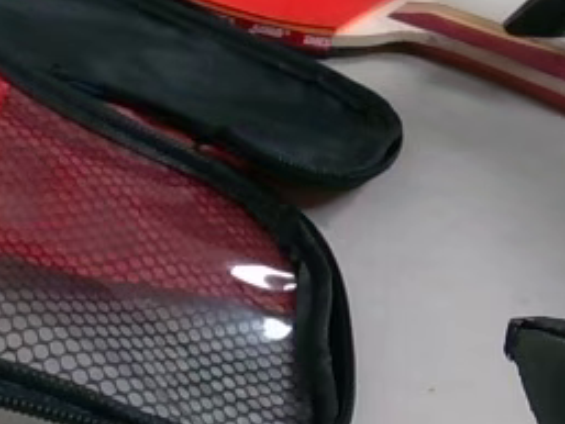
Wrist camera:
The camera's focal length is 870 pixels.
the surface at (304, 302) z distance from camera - 22 cm
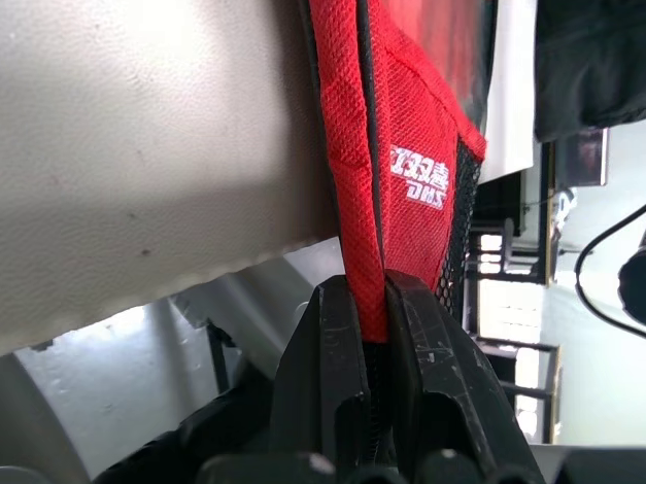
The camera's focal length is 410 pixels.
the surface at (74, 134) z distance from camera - 6 cm
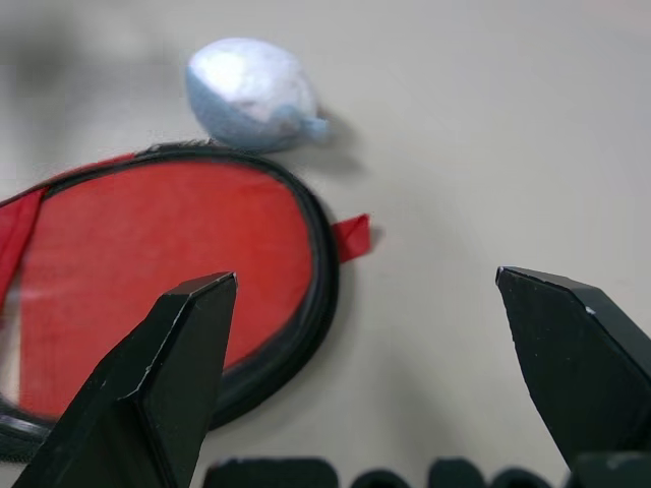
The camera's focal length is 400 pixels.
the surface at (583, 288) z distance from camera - 8 cm
